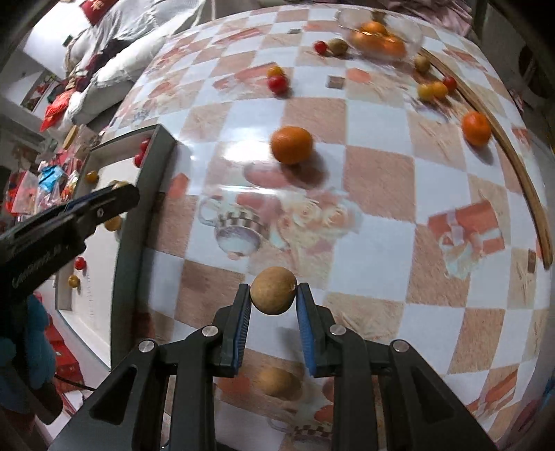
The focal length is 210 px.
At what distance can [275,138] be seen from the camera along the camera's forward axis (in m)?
0.156

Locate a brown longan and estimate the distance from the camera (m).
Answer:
(273, 290), 0.107 m

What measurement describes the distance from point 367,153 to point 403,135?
0.157 feet

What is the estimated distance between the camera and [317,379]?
0.142 metres

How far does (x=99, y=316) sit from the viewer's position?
0.204 meters

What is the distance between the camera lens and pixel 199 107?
23.2 cm

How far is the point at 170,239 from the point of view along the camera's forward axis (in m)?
0.201

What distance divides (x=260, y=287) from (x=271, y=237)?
7.0 cm

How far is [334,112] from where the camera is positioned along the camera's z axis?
0.182m

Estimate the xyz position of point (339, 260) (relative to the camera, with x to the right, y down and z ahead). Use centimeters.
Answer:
(5.1, 1.8, 15.7)

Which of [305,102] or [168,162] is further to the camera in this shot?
[168,162]

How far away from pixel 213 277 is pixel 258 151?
12.4 cm

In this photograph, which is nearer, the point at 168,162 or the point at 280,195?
the point at 280,195

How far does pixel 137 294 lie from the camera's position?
201 millimetres

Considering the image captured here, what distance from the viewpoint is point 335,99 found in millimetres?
185

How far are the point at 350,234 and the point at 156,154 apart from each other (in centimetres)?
21.7

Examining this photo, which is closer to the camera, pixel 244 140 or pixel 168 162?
pixel 244 140

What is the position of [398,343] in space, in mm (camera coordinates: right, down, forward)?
(47, 40, 62)

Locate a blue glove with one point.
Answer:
(40, 355)
